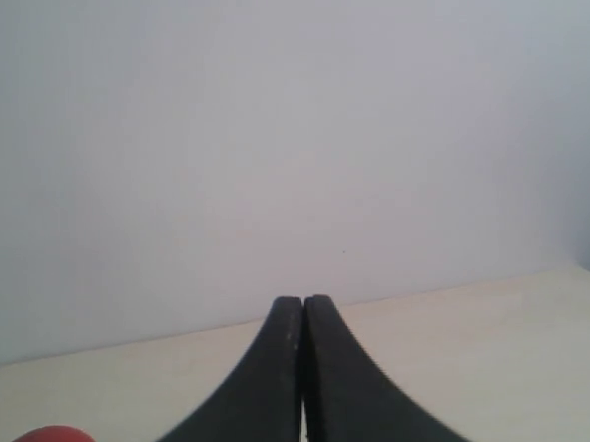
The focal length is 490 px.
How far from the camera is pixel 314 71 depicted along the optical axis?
0.602 m

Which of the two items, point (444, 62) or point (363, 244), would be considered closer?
point (444, 62)

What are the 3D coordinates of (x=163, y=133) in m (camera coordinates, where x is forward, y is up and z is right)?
(0.618, 0.111, -0.166)

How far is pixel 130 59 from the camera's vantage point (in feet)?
1.931

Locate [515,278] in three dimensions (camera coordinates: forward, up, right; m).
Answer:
(0.710, -0.082, 0.315)

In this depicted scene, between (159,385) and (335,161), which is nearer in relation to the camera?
(159,385)

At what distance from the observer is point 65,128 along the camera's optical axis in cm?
61.1

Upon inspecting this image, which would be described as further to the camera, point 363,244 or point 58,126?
point 363,244

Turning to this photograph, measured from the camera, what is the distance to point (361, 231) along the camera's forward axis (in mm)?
673

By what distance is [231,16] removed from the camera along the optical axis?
577 millimetres

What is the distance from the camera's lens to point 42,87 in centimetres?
59.5

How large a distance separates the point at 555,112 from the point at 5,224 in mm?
726

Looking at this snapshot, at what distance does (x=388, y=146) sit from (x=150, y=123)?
30.5 cm

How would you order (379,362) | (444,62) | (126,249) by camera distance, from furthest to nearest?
(126,249)
(444,62)
(379,362)

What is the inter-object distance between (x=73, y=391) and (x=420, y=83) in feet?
1.863

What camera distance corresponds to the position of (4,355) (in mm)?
707

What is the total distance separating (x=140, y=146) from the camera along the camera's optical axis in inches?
24.52

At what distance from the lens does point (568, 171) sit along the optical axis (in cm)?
65.9

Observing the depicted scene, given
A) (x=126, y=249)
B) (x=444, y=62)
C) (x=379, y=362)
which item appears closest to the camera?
(x=379, y=362)

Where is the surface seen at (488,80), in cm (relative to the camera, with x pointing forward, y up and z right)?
(61.5, 17.8, 24.4)

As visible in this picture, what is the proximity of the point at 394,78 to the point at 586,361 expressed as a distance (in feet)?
1.240

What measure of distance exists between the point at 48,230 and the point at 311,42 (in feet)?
1.371

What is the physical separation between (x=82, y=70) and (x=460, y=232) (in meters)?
0.531
